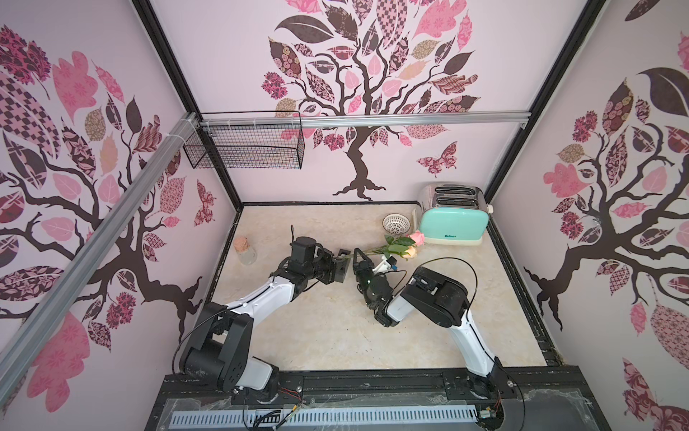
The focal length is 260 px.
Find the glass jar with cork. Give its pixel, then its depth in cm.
(247, 254), 98.4 cm
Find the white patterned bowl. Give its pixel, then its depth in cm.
(395, 223), 112.8 cm
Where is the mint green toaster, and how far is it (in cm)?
(446, 221), 101.6 cm
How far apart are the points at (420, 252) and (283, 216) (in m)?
0.632
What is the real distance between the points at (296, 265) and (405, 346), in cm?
44.7
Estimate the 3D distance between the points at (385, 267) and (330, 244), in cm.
30.4
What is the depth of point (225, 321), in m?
0.479
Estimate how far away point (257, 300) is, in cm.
52.4
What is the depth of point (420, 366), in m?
0.795
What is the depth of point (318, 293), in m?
0.951
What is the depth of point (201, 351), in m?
0.446
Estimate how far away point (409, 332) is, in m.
0.859
